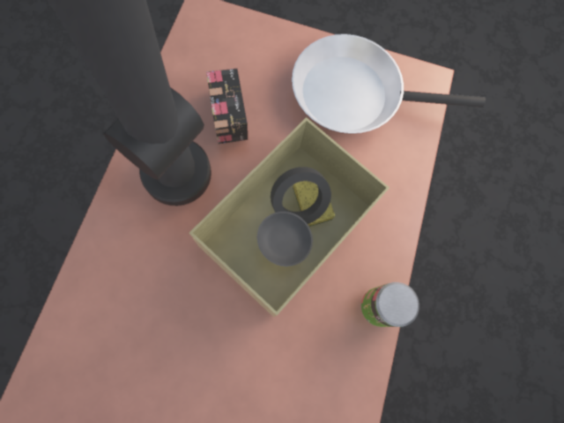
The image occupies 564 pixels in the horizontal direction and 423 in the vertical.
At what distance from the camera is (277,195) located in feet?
2.393

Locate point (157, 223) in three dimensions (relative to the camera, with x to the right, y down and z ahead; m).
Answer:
(-0.247, 0.024, 0.807)

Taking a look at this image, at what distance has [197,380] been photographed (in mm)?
734

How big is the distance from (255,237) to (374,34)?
1.281 m

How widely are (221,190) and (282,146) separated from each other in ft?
0.548

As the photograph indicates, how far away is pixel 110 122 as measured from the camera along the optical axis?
5.017 ft

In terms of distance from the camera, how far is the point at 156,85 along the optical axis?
477mm

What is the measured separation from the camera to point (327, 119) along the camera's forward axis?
888mm

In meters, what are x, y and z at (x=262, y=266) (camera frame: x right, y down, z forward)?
(-0.039, 0.107, 0.794)

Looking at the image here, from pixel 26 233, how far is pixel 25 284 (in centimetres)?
17.2

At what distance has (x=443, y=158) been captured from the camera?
1.575m

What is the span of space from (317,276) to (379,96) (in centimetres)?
42.7

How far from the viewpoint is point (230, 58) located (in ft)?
3.015

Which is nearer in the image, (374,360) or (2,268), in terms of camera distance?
(374,360)

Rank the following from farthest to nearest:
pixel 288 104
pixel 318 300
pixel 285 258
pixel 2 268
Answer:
pixel 2 268, pixel 288 104, pixel 318 300, pixel 285 258

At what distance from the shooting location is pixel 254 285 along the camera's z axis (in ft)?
2.569

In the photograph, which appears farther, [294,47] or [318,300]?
[294,47]
